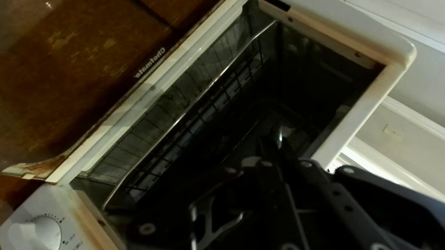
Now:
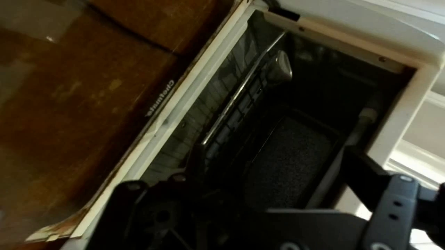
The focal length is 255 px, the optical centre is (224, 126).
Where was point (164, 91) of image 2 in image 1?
[154, 56]
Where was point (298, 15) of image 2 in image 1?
[289, 6]
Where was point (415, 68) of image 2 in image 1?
[384, 65]
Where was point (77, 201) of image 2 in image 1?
[58, 151]
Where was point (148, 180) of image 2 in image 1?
[128, 144]
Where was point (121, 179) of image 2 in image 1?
[102, 134]
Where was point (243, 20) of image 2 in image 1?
[239, 5]
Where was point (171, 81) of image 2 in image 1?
[163, 48]
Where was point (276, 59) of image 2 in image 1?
[266, 49]
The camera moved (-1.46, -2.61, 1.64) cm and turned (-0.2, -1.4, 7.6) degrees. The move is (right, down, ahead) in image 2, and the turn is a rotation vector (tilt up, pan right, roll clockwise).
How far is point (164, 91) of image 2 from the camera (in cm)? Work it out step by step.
In image 1: (154, 56)
Lens distortion: small
Corrected for the turn = (154, 56) rotated by (0.2, 1.4, -7.6) degrees = (152, 65)
Disparity in y = 65 − 91 = -26 px
Pixels from centre = 65 − 126 = -61 px
Depth = (focal length × move down − pixels from centre × move ahead) / disparity = (255 × (-2.61) − (-61) × 1.64) / (-26) = (-665.55 − (-100.04)) / (-26) = -565.51 / (-26) = 21.8 cm
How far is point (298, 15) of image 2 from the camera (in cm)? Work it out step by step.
In image 1: (289, 6)
Lens distortion: small
Corrected for the turn = (289, 6) rotated by (0.2, 1.4, -7.6) degrees = (279, -4)
Disparity in x = 279 − 298 = -19 px
Pixels from centre = 279 − 224 = 55 px
Depth = (focal length × move right − pixels from centre × move ahead) / disparity = (255 × (-1.46) − 55 × 1.64) / (-19) = (-372.3 − 90.2) / (-19) = -462.5 / (-19) = 24.3 cm
